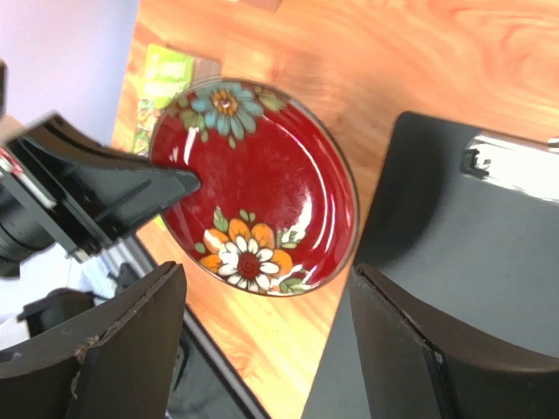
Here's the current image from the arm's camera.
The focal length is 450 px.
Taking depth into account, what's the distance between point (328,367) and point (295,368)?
Roughly 0.042 meters
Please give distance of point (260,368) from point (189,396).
Roughly 0.145 meters
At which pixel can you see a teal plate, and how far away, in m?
Not in the image
